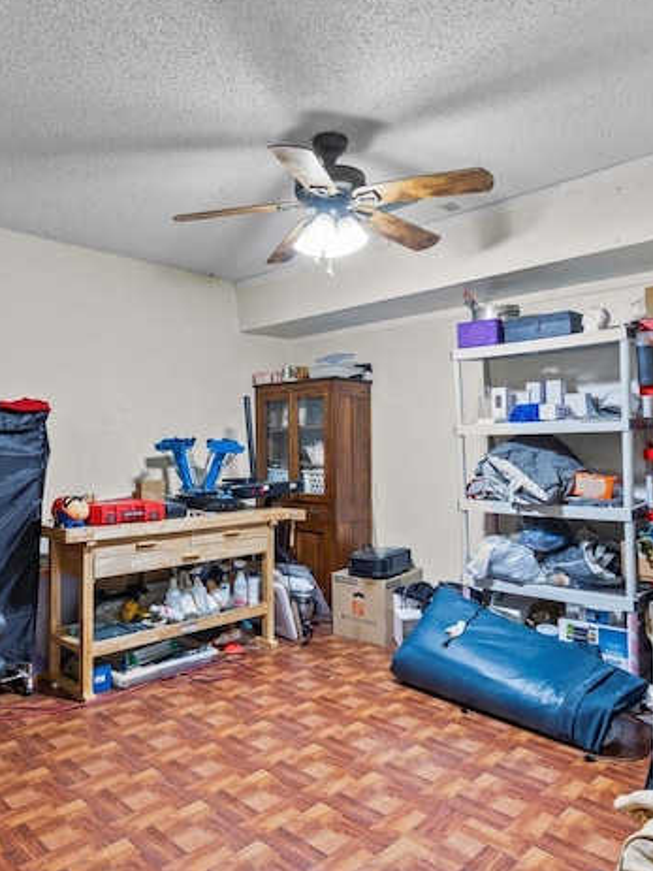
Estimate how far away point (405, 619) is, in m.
3.58
